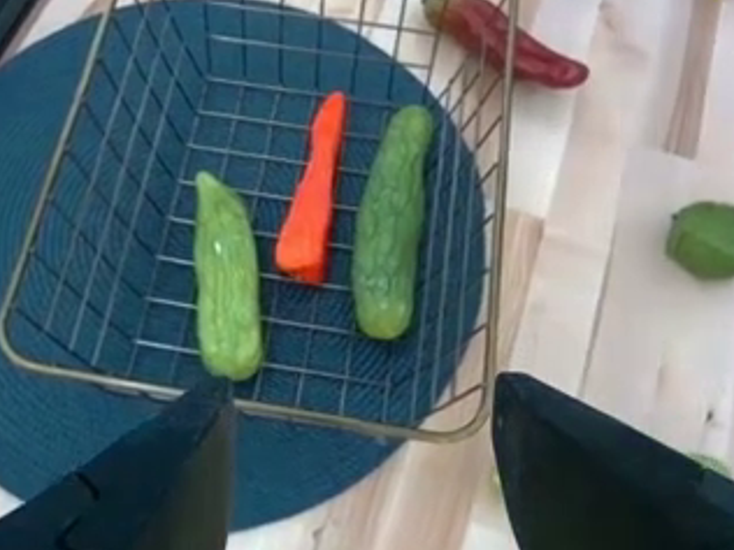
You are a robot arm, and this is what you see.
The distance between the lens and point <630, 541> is 7.2 cm.
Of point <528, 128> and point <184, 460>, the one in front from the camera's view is point <184, 460>.
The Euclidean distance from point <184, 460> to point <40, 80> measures 51.4 cm.
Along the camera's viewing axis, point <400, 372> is 45.9 cm out.
